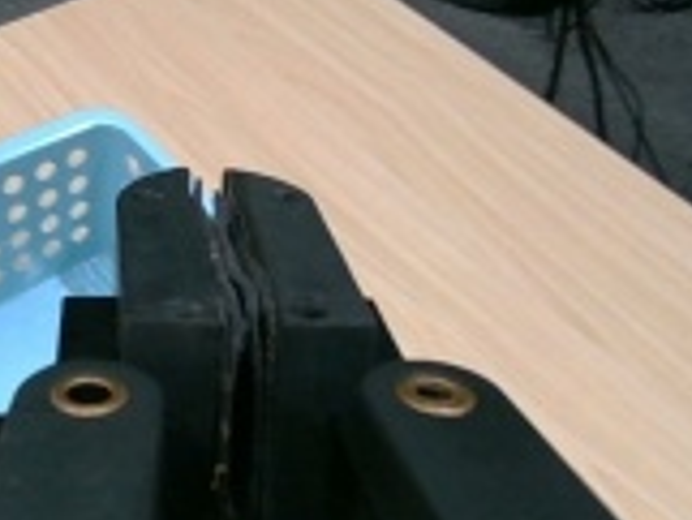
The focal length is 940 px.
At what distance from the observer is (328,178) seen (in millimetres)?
495

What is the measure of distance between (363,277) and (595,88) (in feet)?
4.38

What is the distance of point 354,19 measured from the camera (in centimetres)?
58.9

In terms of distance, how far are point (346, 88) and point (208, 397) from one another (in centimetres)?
47.7

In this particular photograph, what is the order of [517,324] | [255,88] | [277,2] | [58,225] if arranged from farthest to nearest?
[277,2] → [255,88] → [517,324] → [58,225]

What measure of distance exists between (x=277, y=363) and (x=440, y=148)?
0.46 m

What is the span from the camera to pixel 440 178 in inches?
20.15

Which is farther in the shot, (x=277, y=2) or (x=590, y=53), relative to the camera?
(x=590, y=53)

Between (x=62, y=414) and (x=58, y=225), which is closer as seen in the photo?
(x=62, y=414)

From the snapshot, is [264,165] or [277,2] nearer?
[264,165]

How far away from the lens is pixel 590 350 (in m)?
0.46

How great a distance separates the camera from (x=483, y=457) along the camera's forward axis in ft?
0.23

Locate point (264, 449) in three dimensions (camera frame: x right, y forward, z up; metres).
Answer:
(-0.007, 0.083, -0.016)

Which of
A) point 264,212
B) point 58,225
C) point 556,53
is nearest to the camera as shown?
point 264,212

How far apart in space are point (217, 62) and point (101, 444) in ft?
1.62

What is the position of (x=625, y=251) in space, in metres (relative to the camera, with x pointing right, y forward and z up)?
(0.133, 0.506, 0.006)

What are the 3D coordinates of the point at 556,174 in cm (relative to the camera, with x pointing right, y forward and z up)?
(10.8, 53.3, 4.7)

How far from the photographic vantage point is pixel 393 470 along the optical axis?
69 millimetres

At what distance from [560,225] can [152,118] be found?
217mm

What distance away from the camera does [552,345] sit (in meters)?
0.46

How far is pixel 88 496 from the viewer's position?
0.06 metres

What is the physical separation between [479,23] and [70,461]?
5.843ft

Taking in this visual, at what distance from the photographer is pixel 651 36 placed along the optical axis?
1828 millimetres
